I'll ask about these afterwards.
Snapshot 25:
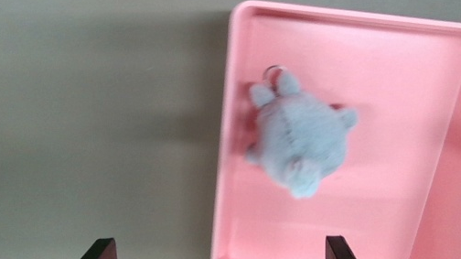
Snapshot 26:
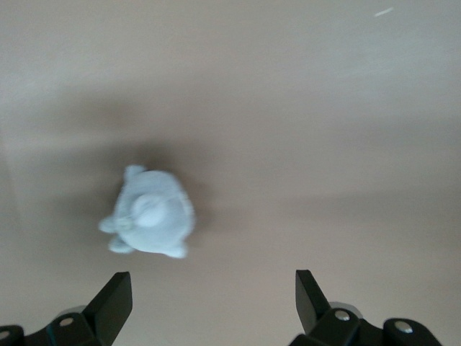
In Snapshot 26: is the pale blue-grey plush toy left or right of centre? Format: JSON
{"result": "left"}
